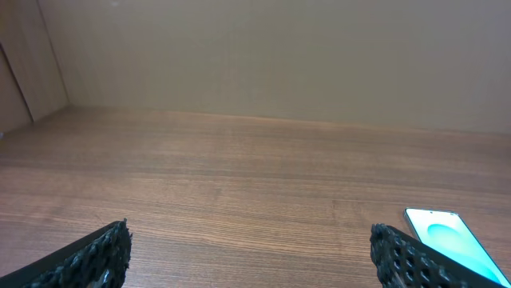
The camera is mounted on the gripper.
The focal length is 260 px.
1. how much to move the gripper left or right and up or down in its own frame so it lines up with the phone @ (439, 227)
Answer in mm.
right 233 mm / down 165 mm
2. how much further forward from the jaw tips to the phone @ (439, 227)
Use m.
0.176 m
